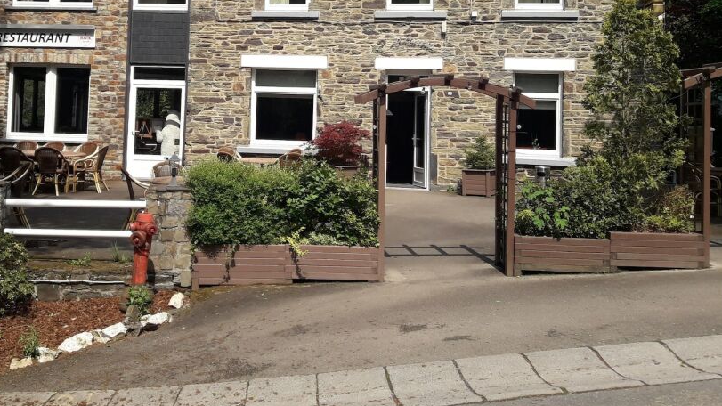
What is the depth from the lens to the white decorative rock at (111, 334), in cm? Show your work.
Edges: (93, 339), (126, 328)
Real size across the line of sight ≈ 34.8 cm
Apparent size = √((126 - 93)² + (339 - 328)²) = 35 px
Focal length ≈ 830 px
Distance from the camera = focal length × real size / apparent size = 830 × 34.8 / 35 = 825.3 cm
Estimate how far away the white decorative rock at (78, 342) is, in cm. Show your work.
Edges: (57, 350), (93, 336)
Real size across the line of sight ≈ 38.4 cm
Apparent size = √((93 - 57)² + (350 - 336)²) = 39 px
Distance from the camera = focal length × real size / apparent size = 830 × 38.4 / 39 = 817.2 cm
